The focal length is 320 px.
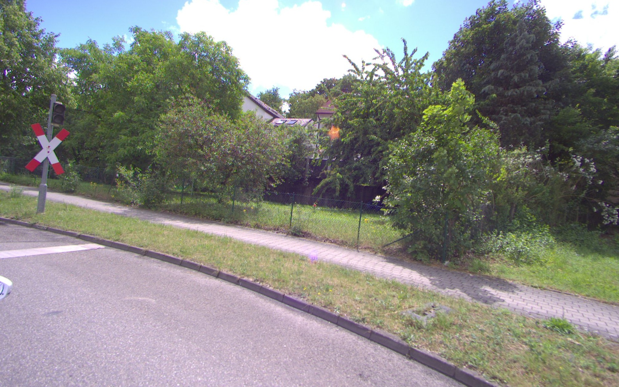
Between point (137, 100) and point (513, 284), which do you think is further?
point (137, 100)

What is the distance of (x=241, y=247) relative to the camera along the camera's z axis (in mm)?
7205

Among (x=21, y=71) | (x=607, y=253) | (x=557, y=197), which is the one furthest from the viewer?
(x=557, y=197)

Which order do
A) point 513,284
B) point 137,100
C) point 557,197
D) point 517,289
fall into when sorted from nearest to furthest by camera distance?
point 517,289, point 513,284, point 557,197, point 137,100

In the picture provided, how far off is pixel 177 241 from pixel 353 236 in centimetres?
488

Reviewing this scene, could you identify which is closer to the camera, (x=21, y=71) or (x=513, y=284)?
(x=513, y=284)

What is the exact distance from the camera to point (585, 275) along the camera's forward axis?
25.7 ft

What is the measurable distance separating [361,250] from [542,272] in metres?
4.47

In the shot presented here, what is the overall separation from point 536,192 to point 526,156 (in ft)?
7.39

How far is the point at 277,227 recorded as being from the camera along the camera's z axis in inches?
420

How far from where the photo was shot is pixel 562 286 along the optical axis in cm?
685

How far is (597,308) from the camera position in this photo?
223 inches

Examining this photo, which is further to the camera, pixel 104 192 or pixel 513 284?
pixel 104 192

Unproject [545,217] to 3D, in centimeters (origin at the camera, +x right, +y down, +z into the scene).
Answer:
(996, 62, 1349)

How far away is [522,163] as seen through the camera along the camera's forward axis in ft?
40.8

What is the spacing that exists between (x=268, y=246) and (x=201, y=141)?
6.30m

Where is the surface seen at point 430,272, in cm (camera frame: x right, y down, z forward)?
(266, 149, 706)

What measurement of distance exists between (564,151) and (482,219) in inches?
485

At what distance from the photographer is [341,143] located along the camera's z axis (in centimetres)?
1998

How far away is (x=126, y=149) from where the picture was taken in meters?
16.1

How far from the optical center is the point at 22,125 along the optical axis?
10787 mm

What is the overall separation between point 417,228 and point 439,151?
93.7 inches

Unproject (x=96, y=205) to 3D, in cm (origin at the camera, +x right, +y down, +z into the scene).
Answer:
(-792, 11, 1176)
